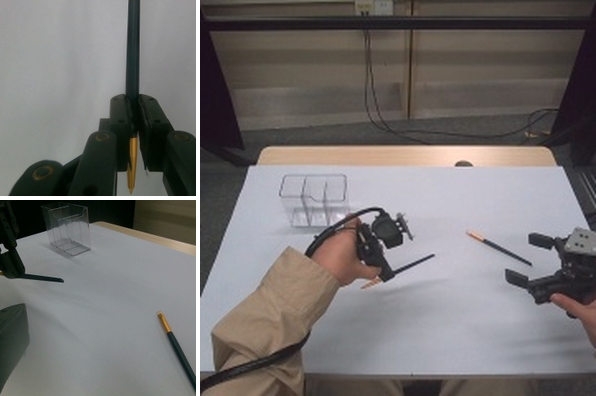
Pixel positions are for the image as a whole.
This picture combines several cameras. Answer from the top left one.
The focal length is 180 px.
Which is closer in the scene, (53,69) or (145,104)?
(145,104)

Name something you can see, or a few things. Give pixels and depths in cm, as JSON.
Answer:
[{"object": "pencil", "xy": [131, 57], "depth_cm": 8.9}]

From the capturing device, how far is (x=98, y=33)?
156 mm

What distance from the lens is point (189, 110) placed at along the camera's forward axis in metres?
0.157

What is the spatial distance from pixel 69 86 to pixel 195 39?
123mm

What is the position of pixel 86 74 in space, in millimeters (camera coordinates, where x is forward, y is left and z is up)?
(158, 10, 20)

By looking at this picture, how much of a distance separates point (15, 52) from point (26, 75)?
22mm

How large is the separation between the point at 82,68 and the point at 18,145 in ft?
0.284

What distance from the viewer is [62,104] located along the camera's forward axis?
15.9 cm

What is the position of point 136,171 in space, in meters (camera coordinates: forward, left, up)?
(0.160, -0.036, -0.068)

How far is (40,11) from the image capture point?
157 mm

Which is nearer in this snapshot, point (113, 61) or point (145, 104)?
point (145, 104)

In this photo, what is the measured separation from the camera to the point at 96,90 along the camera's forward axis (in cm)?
15.8

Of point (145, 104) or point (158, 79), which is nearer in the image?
point (145, 104)

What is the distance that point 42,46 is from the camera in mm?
158

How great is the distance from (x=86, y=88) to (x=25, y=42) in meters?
0.065

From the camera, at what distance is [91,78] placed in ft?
0.517

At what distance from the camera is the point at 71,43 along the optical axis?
0.157 metres
